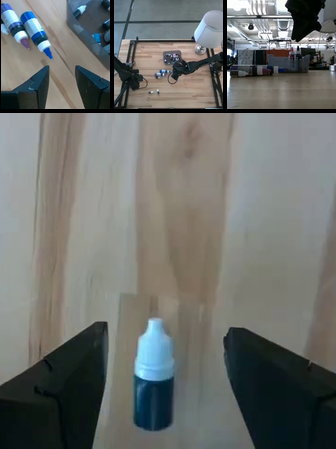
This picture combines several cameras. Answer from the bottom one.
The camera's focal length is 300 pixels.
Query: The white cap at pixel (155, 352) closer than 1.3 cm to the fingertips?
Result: No.
